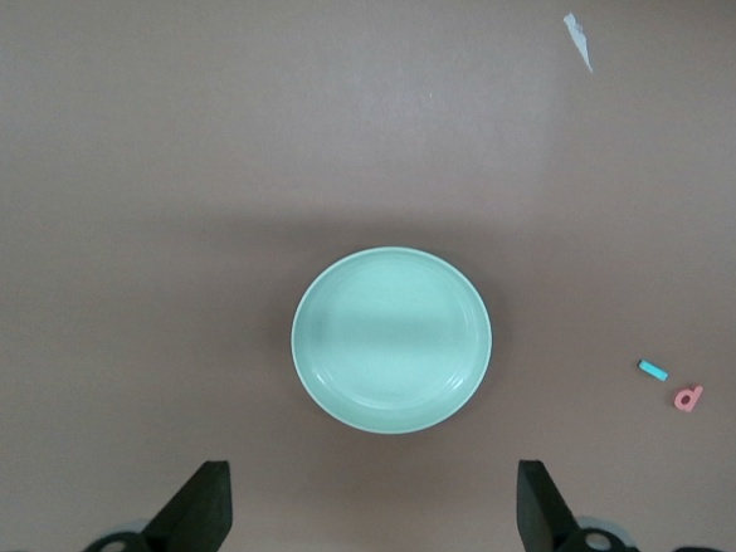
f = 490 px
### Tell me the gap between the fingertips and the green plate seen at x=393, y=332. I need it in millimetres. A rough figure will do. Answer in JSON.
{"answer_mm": 343}

